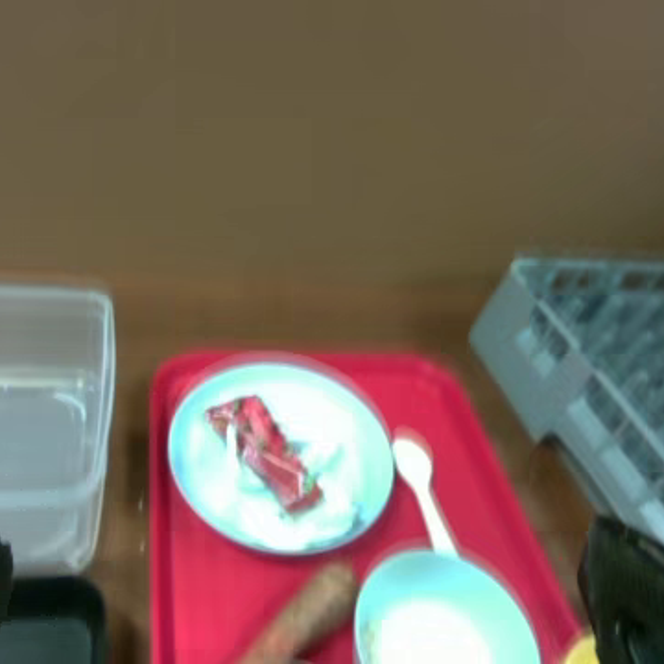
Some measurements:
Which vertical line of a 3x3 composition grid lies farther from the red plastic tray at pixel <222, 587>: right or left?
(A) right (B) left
A
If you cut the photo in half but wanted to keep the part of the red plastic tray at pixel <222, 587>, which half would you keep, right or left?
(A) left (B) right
A
